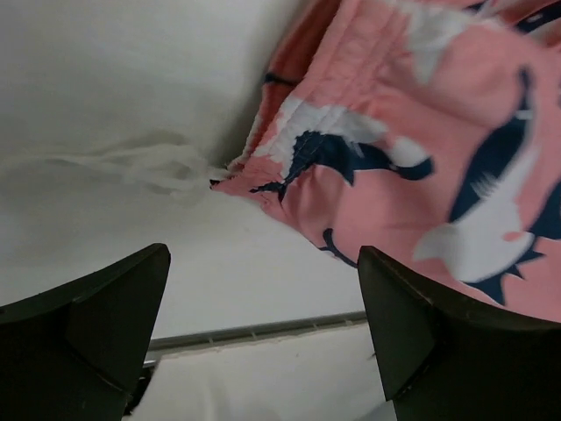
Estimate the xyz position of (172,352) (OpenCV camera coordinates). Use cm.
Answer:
(-9.6, 13.0, 31.7)

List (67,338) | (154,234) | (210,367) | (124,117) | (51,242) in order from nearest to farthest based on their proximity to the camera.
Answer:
1. (67,338)
2. (124,117)
3. (51,242)
4. (154,234)
5. (210,367)

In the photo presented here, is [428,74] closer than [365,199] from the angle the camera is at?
Yes

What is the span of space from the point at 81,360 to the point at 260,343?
12.47 inches

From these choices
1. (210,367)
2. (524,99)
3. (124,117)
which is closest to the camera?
(524,99)

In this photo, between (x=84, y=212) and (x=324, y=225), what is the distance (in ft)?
0.431

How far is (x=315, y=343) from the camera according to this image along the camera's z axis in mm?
449

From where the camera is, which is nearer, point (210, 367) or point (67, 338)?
point (67, 338)

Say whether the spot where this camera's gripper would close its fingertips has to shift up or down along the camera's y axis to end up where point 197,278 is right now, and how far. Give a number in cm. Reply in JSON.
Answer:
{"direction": "down", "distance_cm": 3.4}

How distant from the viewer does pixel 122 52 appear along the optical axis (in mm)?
141

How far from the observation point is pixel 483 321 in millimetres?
67

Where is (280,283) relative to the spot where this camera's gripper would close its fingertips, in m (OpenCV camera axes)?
(0.011, 0.050, 0.172)

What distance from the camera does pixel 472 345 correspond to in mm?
63

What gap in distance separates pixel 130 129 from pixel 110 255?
8.9cm

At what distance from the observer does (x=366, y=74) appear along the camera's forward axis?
0.145 metres

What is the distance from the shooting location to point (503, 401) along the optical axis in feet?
0.193

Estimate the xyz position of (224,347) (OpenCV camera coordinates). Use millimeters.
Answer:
(-52, 139, 353)

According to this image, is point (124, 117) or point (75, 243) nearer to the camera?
point (124, 117)

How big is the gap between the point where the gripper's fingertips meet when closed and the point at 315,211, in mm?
53

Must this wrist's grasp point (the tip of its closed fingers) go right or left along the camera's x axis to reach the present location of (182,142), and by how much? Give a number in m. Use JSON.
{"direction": "left", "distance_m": 0.043}

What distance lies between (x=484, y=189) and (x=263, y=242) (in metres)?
0.158

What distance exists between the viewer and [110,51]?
0.455ft

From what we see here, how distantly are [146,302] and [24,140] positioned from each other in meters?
0.092

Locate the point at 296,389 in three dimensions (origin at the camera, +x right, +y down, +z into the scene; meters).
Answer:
(0.035, 0.289, 0.556)

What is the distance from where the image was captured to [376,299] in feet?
0.399

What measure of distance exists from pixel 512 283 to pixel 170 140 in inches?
8.24

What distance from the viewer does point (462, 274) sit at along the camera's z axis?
0.176 m
